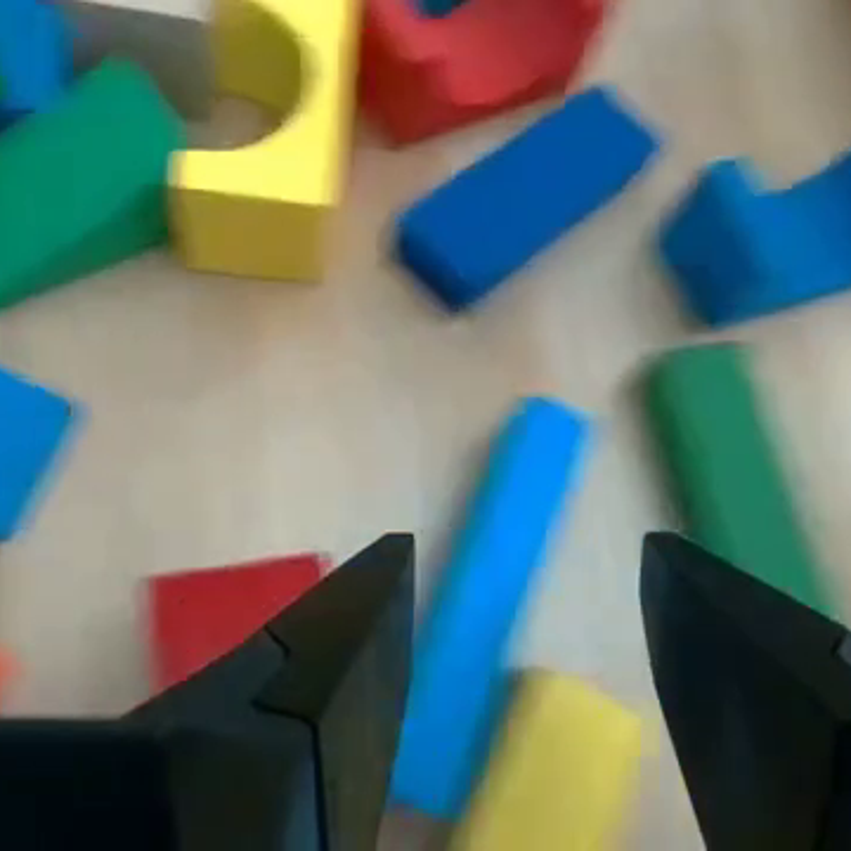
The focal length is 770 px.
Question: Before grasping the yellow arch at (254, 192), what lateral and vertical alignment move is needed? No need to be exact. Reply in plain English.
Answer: In the wrist camera view, aligning the jaws with the yellow arch at (254, 192) takes a move of 5 centimeters left and 5 centimeters up.

